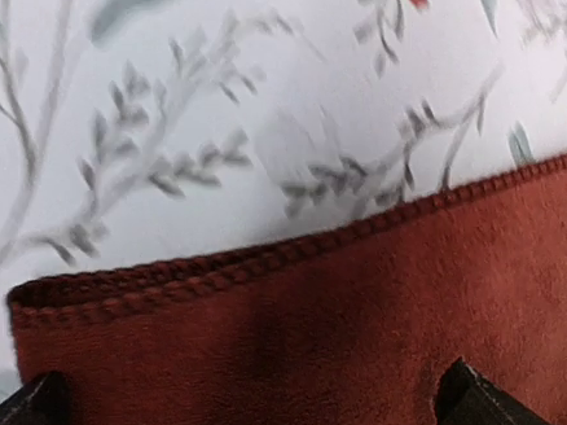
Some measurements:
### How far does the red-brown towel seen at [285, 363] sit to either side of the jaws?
0.9 cm to the right.

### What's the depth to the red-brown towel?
Approximately 11.0 cm.

